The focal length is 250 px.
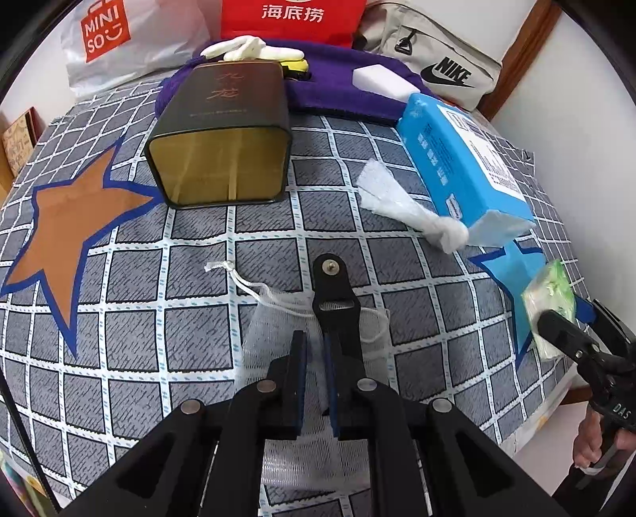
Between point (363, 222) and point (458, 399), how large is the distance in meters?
0.14

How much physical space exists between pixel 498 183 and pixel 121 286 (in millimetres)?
276

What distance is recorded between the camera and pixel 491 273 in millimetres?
178

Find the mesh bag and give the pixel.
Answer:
(278,322)

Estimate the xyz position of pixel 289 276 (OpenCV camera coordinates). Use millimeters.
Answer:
(-14, 0, 138)

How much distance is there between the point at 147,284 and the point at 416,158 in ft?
0.82

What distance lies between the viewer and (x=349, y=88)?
7.38 inches

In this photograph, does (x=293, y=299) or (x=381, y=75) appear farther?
(x=381, y=75)

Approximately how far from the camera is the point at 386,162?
0.20 metres

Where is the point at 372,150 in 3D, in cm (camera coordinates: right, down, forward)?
(5.5, -11.9, 20.4)

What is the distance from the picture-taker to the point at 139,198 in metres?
0.13

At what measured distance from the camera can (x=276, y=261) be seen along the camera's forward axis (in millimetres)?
140

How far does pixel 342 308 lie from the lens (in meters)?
0.13

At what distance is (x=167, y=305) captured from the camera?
0.12m

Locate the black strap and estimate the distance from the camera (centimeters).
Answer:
(334, 306), 13.3 centimeters

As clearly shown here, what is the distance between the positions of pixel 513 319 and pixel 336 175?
0.674ft

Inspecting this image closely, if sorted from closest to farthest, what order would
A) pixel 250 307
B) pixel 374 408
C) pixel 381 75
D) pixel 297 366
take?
1. pixel 374 408
2. pixel 297 366
3. pixel 250 307
4. pixel 381 75

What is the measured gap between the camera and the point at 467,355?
14.5 centimetres
